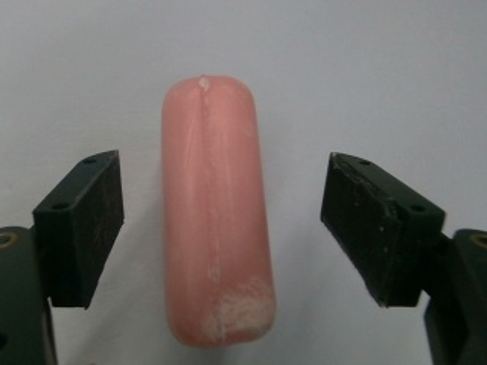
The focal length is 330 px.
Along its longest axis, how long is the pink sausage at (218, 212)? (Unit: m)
That's around 0.077m.
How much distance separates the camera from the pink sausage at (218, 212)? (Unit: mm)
That's 89mm.
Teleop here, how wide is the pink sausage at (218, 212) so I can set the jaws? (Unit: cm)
I'd estimate 2.9cm.
